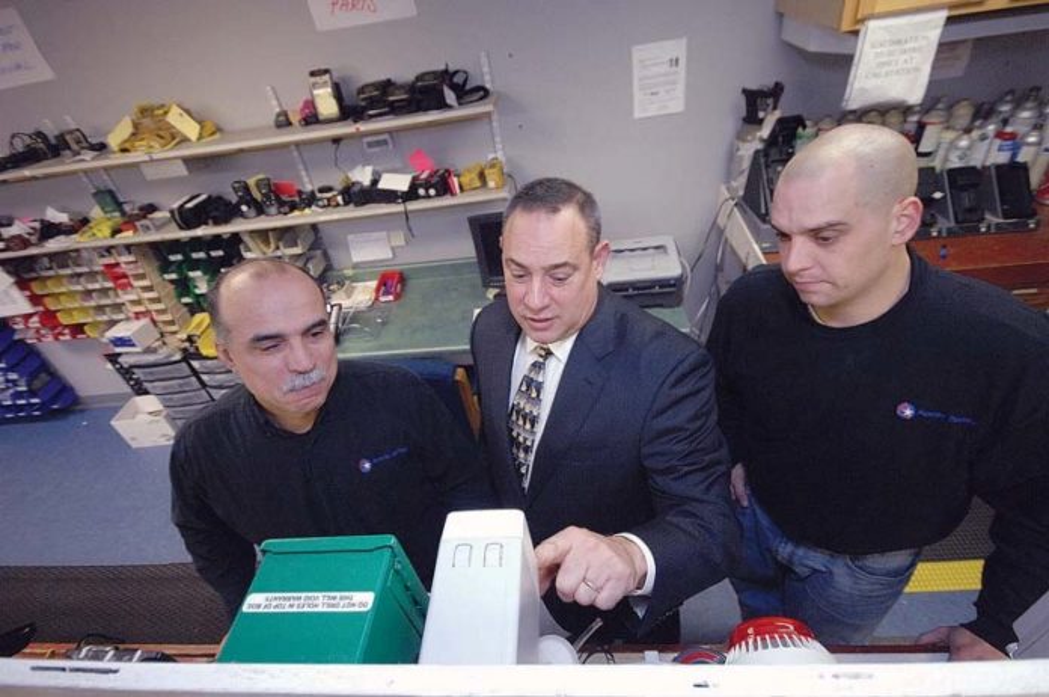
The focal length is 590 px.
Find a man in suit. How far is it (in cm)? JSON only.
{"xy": [599, 427], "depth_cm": 104.7}
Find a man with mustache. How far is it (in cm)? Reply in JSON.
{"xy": [309, 441], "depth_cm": 110.1}
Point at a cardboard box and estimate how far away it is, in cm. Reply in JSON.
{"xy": [143, 423], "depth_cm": 249.9}
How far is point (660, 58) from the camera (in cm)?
188.7
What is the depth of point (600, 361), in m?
1.062
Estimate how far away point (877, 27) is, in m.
1.377
